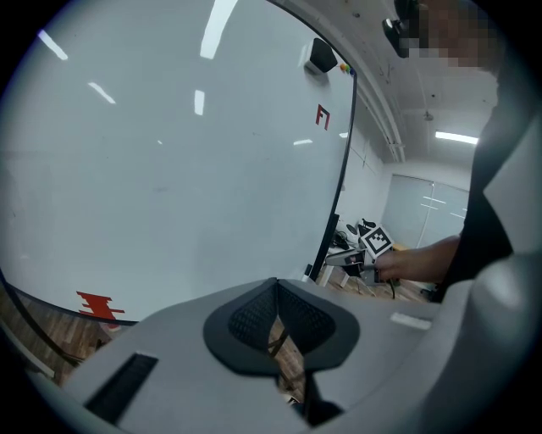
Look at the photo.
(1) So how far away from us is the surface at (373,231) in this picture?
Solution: 28.0 cm
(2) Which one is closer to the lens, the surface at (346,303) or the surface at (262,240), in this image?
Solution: the surface at (346,303)
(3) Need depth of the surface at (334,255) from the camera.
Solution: 35.9 cm
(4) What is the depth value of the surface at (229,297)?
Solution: 7.4 cm
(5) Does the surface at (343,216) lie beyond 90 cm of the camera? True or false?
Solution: true
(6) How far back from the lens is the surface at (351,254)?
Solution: 31.9 cm
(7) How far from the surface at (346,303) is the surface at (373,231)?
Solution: 30.6 cm
